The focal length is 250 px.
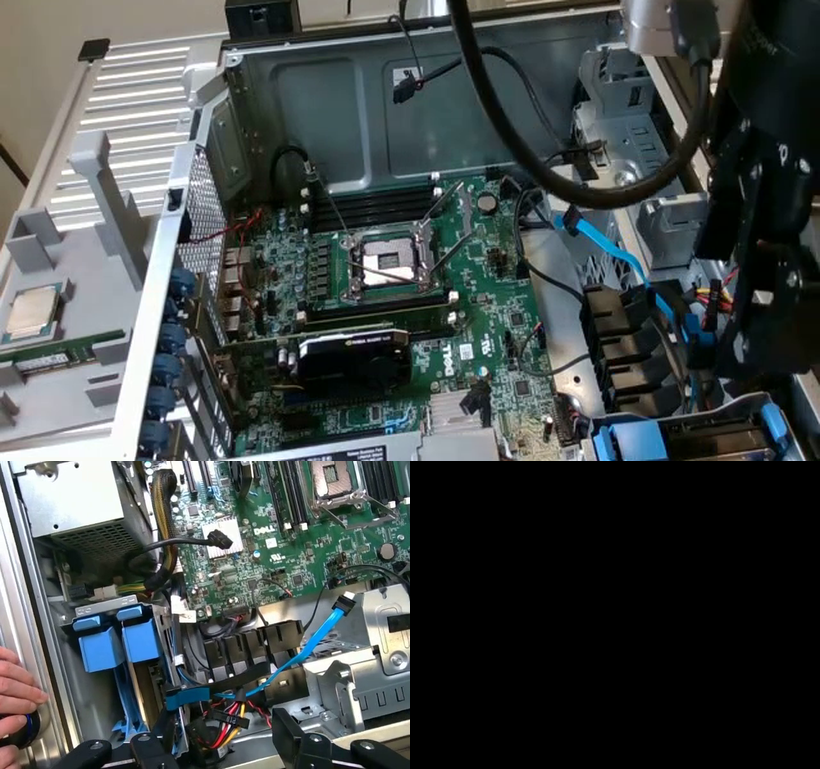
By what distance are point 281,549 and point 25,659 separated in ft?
1.22

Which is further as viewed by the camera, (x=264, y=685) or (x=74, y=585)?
(x=264, y=685)

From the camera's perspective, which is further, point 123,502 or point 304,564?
point 304,564

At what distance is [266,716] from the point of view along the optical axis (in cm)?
22.7

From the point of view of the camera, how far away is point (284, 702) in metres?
0.24

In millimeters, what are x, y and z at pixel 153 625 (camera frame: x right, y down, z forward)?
(-38, 6, 185)

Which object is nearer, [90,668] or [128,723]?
[90,668]

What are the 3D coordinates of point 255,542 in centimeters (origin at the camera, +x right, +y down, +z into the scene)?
(6.5, -9.7, 32.4)

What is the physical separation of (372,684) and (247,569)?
0.19m

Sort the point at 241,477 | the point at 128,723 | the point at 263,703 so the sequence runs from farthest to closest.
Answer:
1. the point at 241,477
2. the point at 263,703
3. the point at 128,723

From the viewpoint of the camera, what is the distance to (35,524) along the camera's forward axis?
169 mm

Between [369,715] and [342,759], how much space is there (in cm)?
19.1

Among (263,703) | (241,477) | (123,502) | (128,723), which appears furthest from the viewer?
(241,477)

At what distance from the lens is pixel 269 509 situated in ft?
1.06

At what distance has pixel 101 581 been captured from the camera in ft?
0.83

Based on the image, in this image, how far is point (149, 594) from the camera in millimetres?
267

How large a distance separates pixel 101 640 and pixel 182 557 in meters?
0.17

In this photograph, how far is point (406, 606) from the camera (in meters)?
0.25

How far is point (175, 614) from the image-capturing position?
258mm

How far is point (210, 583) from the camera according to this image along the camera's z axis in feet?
1.06

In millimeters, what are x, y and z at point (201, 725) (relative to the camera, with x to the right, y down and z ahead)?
(-2, 81, 190)

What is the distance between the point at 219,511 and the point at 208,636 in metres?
0.16

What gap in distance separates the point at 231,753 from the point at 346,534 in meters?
0.30
